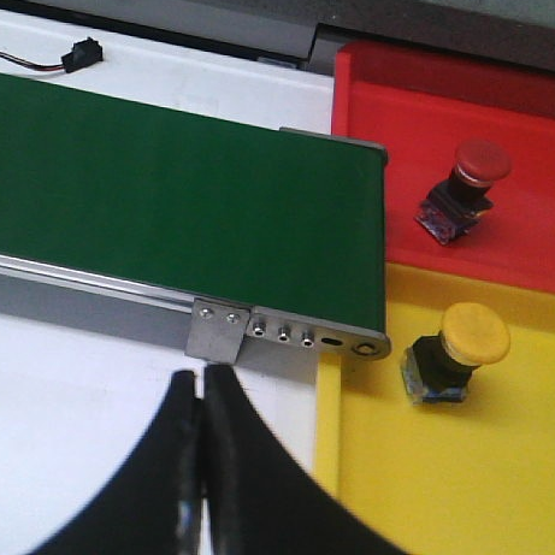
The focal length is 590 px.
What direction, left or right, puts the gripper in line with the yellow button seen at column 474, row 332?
right
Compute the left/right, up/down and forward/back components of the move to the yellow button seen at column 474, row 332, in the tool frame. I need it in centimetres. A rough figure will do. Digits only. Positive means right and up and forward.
(15, -9, 20)
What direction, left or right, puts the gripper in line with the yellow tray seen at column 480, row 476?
right
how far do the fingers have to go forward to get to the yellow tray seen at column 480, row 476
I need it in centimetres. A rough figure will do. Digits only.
19
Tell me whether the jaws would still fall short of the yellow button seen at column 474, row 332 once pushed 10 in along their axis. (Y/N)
N
